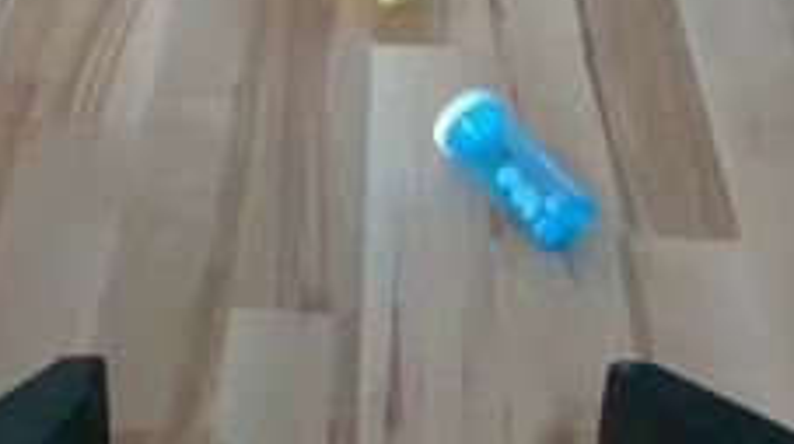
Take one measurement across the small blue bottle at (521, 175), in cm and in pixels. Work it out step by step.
True size ~ 6.6 cm
Edge pixels: (451, 104), (579, 233)
Size in pixels = sqrt((579 - 451)**2 + (233 - 104)**2) = 182 px
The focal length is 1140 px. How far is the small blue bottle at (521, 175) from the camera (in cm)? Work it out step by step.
Distance from the camera = focal length * true size / size in pixels = 1140 * 6.6 / 182 = 41.3 cm
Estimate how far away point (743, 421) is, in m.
0.09
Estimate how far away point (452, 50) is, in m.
0.48
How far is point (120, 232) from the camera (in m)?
0.41
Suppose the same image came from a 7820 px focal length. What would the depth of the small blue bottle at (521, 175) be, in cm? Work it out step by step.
Distance from the camera = focal length * true size / size in pixels = 7820 * 6.6 / 182 = 283.6 cm
